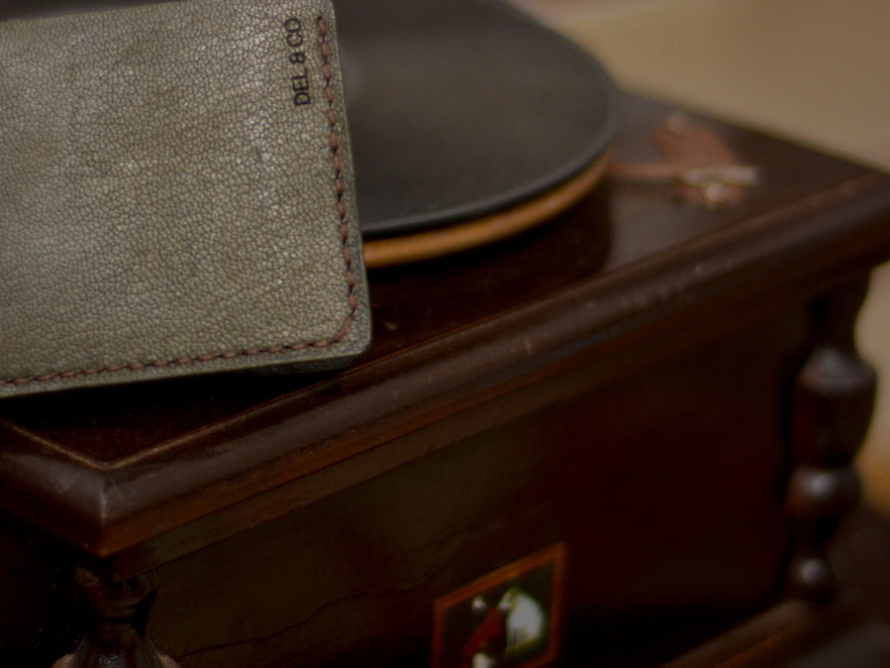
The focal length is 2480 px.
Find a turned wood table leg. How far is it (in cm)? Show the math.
Pixel: (828, 439)
Edges: (810, 600), (847, 284)
Span in the image = √((847 − 810)² + (600 − 284)²) = 318 px
True span ≈ 8.9 cm
Distance from the camera = focal length × true span / span in the image = 2480 × 8.9 / 318 = 69.4 cm
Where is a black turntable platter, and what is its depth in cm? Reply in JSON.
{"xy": [395, 38], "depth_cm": 72.7}
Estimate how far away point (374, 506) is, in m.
0.606
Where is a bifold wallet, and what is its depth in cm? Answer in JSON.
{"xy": [112, 199], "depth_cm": 55.7}
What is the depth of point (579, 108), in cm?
69.0
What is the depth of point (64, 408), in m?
0.565
